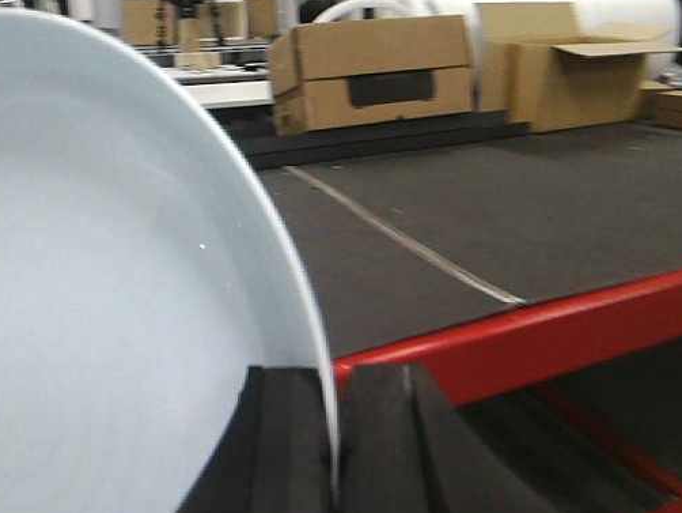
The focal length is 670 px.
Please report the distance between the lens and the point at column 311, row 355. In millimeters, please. Approximately 117 mm
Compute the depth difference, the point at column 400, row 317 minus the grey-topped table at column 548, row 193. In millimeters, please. Approximately -396 mm
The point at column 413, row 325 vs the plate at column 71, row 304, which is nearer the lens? The plate at column 71, row 304
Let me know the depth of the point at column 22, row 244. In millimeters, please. Approximately 155 mm
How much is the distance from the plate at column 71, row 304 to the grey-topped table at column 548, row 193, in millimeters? Approximately 1172 mm
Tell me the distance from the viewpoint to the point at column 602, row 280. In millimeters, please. Approximately 917 mm
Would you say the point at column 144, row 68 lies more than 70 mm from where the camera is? Yes
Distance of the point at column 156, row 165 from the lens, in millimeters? Approximately 146 mm
